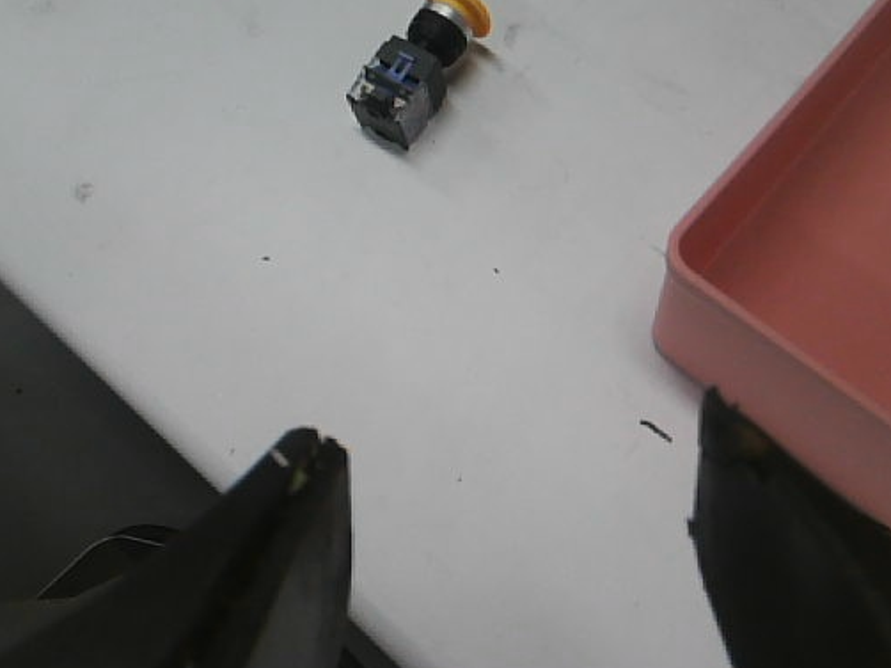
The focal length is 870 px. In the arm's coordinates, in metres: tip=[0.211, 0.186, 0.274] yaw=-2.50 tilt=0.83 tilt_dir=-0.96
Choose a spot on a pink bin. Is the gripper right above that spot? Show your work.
Pink bin: at (870, 285)
Going straight down, the gripper lands at: (502, 624)
Gap right in the picture ≈ 0.169 m
Gap up in the picture ≈ 0.139 m
Picture right, in the arm's axes = (cos(yaw), sin(yaw)) = (cos(-2.50), sin(-2.50)) = (-0.801, -0.598)
Picture up, in the arm's axes = (-sin(yaw), cos(yaw)) = (0.598, -0.801)
Move = gap right × picture right + gap up × picture up = 0.169 × (-0.801, -0.598) + 0.139 × (0.598, -0.801) = (-0.052, -0.212) m
New position = tip + move = (0.211, 0.186) + (-0.052, -0.212) = (0.159, -0.026) m
Distance to move = √((-0.052)² + (-0.212)²) = 0.218 m
Lined up (within 0.02 m)? 0.218 ≥ 0.02, so no
